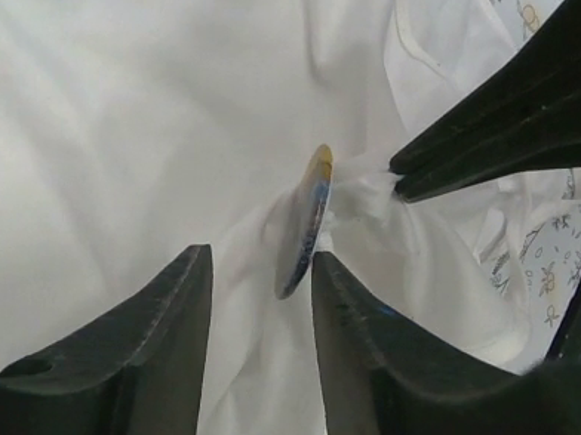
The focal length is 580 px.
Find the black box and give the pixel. The camera can't see the black box from here.
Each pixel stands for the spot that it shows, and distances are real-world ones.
The spot at column 119, row 40 and the spot at column 377, row 36: distance? roughly 10.5 cm
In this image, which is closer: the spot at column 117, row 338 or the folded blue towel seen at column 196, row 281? This photo doesn't show any folded blue towel.
Compare the depth of the spot at column 571, row 320 and the white cloth garment seen at column 70, row 54. Which is farther? The spot at column 571, row 320 is further.
